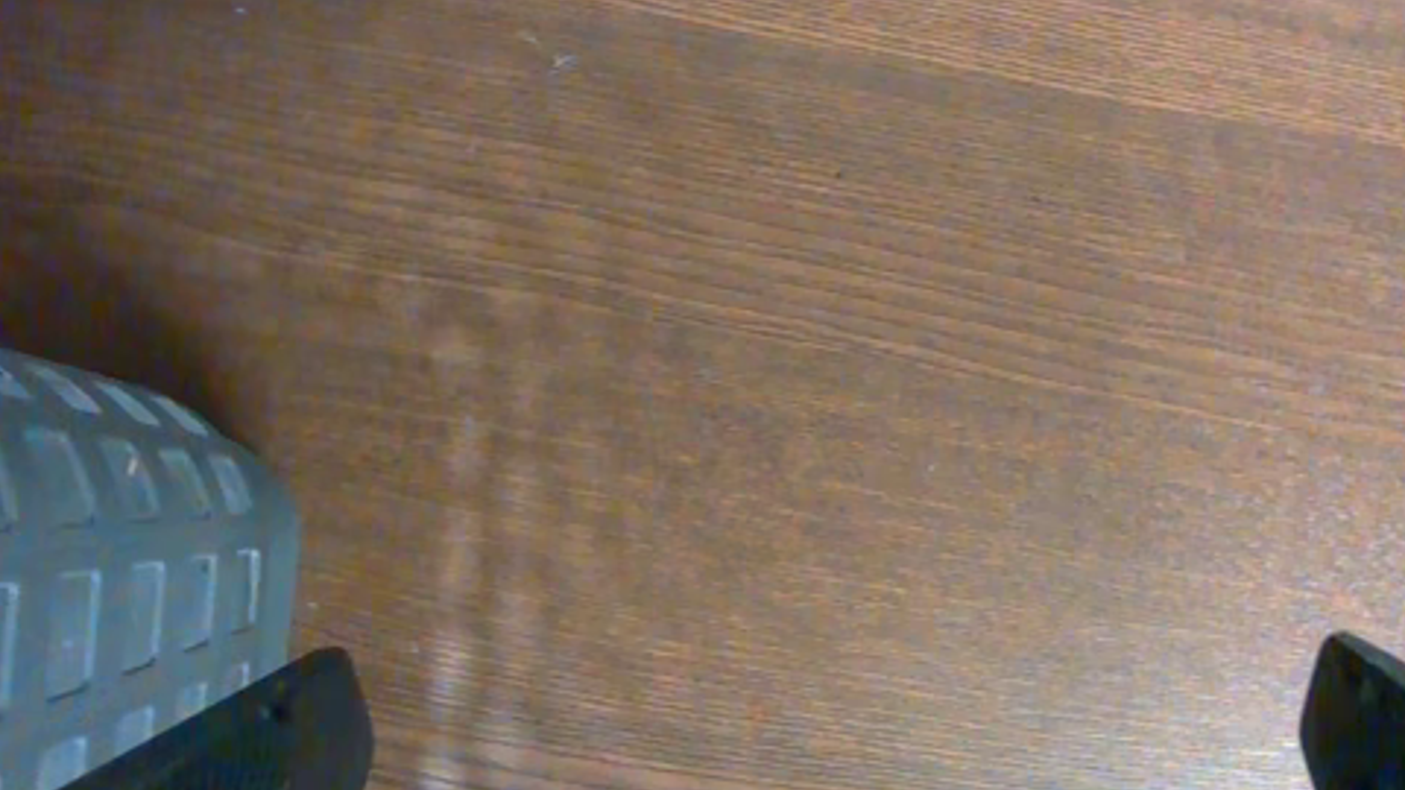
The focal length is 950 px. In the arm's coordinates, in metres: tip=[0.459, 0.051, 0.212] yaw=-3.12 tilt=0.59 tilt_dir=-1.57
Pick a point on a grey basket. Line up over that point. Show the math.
Grey basket: at (100, 525)
Going straight down, the gripper lands at: (829, 556)
Error right in the image ≈ -0.161 m
Error up in the image ≈ 0.012 m
Image right, in the arm's axes = (cos(yaw), sin(yaw)) = (cos(-3.12), sin(-3.12)) = (-1.000, -0.022)
Image up, in the arm's axes = (-sin(yaw), cos(yaw)) = (0.022, -1.000)
Move = error right * image right + error up * image up = -0.161 * (-1.000, -0.022) + 0.012 * (0.022, -1.000) = (0.161, -0.008) m
New position = tip + move = (0.459, 0.051) + (0.161, -0.008) = (0.620, 0.043) m
Distance to move = sqrt(0.161^2 + (-0.008)^2) = 0.161 m
Lined up already (within 0.02 m)? 0.161 >= 0.02, so no
